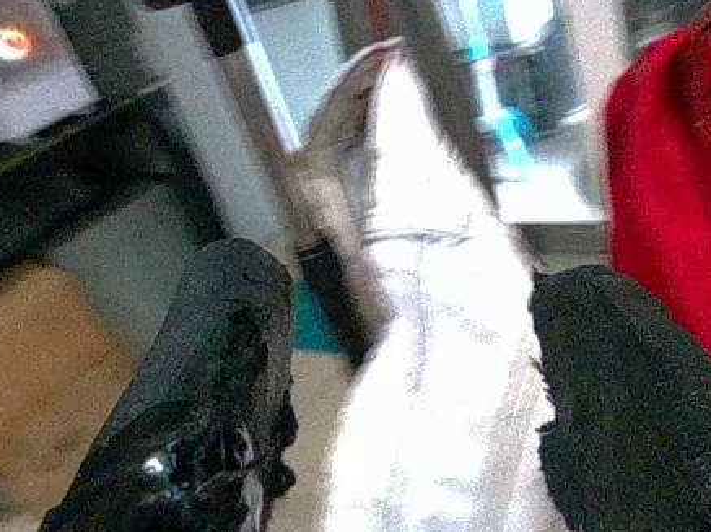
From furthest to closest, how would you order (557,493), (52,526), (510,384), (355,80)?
(355,80) → (510,384) → (557,493) → (52,526)

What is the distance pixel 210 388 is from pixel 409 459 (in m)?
0.187

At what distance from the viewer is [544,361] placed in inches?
4.04

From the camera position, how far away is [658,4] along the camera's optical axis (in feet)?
2.671

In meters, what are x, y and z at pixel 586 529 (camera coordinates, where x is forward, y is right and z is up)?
(0.088, 0.030, -0.035)

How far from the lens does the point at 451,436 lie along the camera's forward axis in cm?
22.7

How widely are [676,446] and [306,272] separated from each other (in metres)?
0.336

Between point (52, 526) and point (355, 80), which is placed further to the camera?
point (355, 80)

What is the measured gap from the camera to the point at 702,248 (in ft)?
0.756

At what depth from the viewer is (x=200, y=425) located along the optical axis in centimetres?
6.4

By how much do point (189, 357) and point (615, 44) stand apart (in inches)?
33.88

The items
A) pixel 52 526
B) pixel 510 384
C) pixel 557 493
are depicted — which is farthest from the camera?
pixel 510 384

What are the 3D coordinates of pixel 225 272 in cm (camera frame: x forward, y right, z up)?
(8.4, -1.7, -0.1)

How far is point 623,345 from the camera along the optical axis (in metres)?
0.076

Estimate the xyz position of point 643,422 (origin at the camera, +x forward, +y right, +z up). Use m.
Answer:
(0.070, 0.030, -0.016)

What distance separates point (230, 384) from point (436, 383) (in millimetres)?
172

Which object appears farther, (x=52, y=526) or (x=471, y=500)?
(x=471, y=500)

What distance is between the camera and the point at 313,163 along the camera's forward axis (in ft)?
1.351

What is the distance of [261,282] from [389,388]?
17.4cm

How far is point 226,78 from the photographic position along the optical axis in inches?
13.84

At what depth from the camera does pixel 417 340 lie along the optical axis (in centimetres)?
23.9

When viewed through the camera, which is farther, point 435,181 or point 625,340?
point 435,181

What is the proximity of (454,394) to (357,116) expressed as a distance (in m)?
0.222
